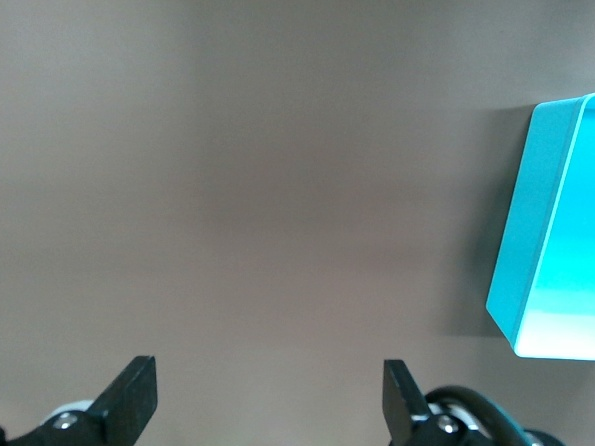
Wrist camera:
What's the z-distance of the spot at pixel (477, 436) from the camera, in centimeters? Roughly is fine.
10 centimeters.
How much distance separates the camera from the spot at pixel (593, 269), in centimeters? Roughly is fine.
56 centimeters.
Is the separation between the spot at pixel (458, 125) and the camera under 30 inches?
Yes.
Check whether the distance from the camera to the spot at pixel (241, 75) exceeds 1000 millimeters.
No.
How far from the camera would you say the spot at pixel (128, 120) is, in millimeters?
490 millimeters.
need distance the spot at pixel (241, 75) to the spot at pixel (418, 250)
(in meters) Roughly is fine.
0.33 meters.
